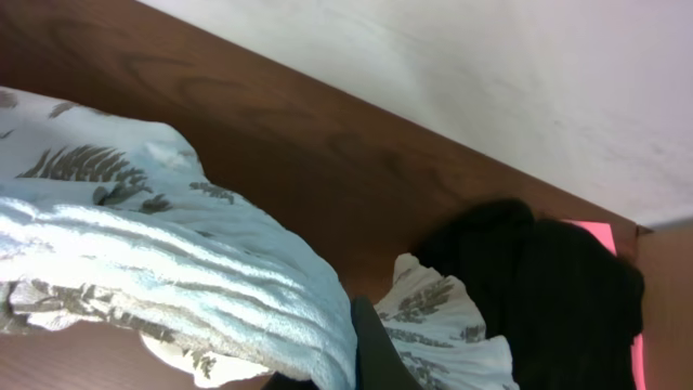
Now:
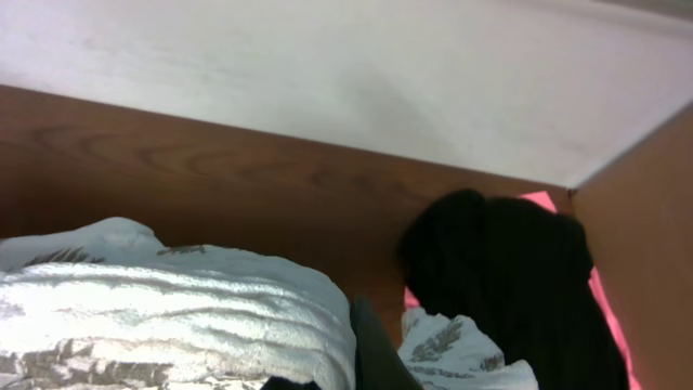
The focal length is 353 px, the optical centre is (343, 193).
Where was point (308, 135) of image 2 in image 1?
[337, 84]
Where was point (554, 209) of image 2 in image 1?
[614, 249]
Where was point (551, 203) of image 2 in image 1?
[612, 239]
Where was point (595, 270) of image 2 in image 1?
[640, 337]
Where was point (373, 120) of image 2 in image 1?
[424, 85]
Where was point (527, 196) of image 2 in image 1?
[585, 225]
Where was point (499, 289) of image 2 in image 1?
[521, 336]
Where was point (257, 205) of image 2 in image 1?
[253, 160]
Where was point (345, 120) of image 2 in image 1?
[389, 77]
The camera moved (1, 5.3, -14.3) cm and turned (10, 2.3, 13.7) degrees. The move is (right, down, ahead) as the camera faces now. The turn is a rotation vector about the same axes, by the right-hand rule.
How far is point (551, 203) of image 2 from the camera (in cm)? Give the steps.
Same point in image 1: (612, 239)
Lens distortion: small
With the camera's turn undone = (612, 239) rotated by (-10, -2.3, -13.7) degrees = (606, 237)
Parallax in x = 606 - 551 = 55 px
Pixels from centre = 606 - 343 = 263 px
Depth = (focal length * move right - pixels from centre * move ahead) / parallax = (353 * 1 - 263 * (-14.3)) / 55 = (353 - (-3760.9)) / 55 = 4113.9 / 55 = 74.8 cm
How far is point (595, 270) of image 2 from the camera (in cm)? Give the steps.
Same point in image 1: (640, 337)
Lens distortion: small
With the camera's turn undone = (640, 337) rotated by (-10, -2.3, -13.7) degrees = (670, 329)
Parallax in x = 670 - 595 = 75 px
Pixels from centre = 670 - 343 = 327 px
Depth = (focal length * move right - pixels from centre * move ahead) / parallax = (353 * 1 - 327 * (-14.3)) / 75 = (353 - (-4676.1)) / 75 = 5029.1 / 75 = 67.1 cm
